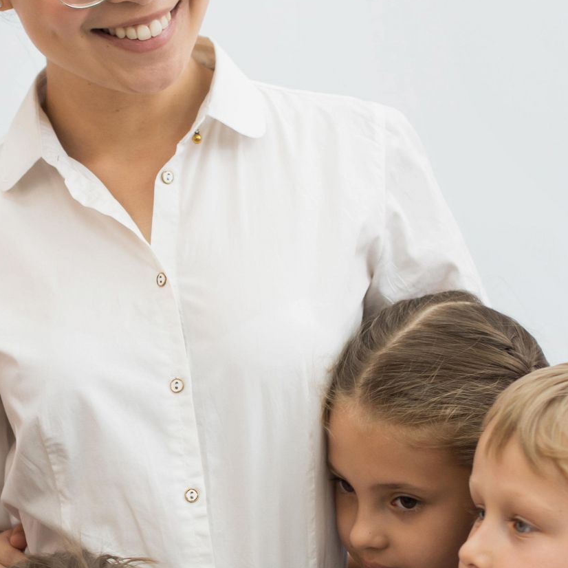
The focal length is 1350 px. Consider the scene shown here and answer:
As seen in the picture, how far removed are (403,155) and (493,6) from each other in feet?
2.83

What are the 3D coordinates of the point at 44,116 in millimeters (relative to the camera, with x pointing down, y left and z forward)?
(-173, 248, 1409)

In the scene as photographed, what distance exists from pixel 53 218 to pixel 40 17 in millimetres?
199

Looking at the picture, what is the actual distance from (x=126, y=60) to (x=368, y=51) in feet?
3.25

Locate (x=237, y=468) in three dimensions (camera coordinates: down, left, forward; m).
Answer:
(0.18, 0.04, 1.31)

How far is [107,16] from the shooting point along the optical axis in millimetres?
1288

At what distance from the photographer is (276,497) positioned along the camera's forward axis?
132cm

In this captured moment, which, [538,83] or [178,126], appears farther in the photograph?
[538,83]

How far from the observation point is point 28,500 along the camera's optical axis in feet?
4.48

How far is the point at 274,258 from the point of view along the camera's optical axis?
4.40 feet

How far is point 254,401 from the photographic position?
1.30 metres

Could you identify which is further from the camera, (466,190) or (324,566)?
(466,190)

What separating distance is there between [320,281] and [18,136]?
0.35 metres

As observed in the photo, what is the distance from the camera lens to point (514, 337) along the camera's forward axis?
1.34 m

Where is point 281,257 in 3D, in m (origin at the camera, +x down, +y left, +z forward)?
(-0.03, 0.00, 1.34)

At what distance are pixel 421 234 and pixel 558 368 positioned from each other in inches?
12.2

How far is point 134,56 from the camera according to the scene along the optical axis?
1308mm

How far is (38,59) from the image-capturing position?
7.44 ft

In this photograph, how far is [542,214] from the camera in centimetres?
224

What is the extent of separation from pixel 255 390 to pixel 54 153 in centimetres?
32
